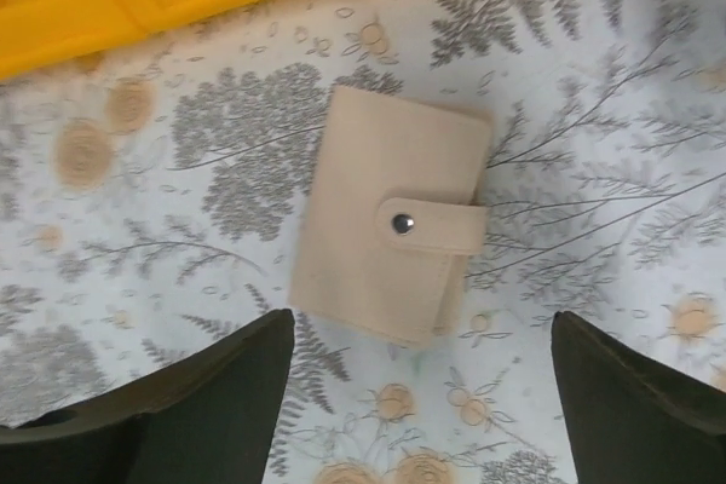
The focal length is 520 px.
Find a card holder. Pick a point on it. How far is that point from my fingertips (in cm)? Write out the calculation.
Where the fingertips would meet: at (423, 320), depth ≈ 14.9 cm
Card holder: at (395, 224), depth ≈ 22.6 cm
Ahead = object depth - fingertip depth = 22.6 - 14.9 = 7.7 cm
Right of the fingertips ≈ -1.3 cm
Down from the fingertips ≈ -3.2 cm
Straight-line distance = √(ahead² + right² + down²) = √(7.7² + (-1.3)² + (-3.2)²) = 8.4 cm
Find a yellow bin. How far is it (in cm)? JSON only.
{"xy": [12, 13], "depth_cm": 23.9}
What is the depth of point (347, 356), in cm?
25.4
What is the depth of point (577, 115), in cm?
22.5
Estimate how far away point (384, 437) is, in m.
0.251
